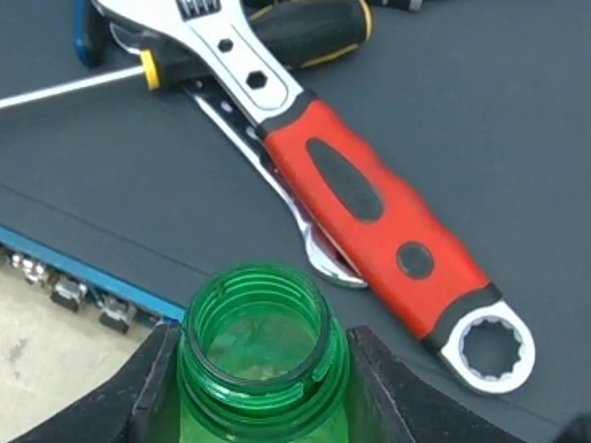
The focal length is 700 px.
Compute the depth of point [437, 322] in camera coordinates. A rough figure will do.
251 mm
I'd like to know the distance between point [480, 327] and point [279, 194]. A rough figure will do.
93 mm
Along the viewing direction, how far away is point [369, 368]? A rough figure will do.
113 mm
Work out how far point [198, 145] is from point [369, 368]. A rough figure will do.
199 mm
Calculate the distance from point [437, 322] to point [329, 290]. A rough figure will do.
43 mm
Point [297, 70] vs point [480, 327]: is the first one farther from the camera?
yes
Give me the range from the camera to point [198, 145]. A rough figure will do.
297 mm
